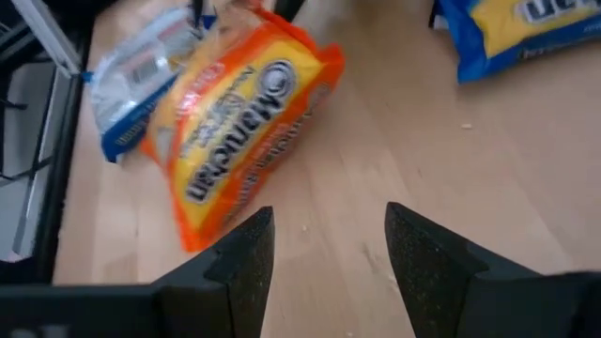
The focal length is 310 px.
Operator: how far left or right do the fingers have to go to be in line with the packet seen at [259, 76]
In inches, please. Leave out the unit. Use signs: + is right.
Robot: -1.4
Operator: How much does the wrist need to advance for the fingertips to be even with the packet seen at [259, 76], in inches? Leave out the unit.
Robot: 3.5
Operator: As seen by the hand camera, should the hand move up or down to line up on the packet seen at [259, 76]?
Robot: up
